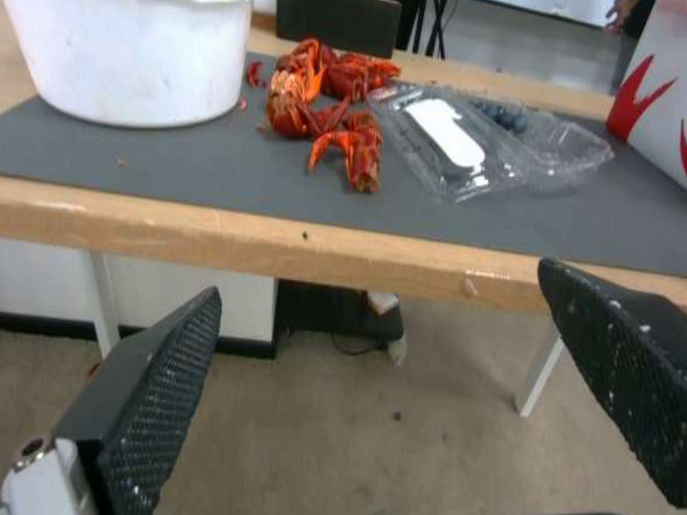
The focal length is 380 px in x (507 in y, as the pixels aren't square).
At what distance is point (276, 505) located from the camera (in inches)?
36.49

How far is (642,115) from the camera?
552 millimetres

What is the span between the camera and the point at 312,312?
129.9 cm

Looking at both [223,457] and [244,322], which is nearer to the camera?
[223,457]

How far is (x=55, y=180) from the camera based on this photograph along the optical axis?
0.259m

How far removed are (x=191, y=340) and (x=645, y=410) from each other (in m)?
0.104

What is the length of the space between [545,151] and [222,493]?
0.888 metres

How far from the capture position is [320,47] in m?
0.564

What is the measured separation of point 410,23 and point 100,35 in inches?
89.82

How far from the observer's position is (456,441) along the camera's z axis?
1.137 metres

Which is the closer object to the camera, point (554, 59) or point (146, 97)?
point (146, 97)

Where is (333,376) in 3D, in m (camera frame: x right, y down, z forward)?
(-0.032, 0.284, 1.220)

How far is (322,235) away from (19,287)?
1264 mm

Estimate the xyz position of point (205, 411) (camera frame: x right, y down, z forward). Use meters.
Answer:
(-0.386, 0.324, 1.068)

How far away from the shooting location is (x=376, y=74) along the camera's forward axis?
1.736ft

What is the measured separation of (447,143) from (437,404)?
97.0 centimetres

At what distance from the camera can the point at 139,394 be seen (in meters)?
0.078

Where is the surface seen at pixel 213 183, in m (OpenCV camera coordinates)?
(-0.100, -0.043, 0.292)

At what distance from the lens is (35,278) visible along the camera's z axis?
109.7 centimetres

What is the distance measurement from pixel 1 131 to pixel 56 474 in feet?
1.090

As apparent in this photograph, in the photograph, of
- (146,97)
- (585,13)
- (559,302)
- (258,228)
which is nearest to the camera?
(559,302)

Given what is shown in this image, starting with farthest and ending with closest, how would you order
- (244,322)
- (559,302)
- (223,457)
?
1. (244,322)
2. (223,457)
3. (559,302)
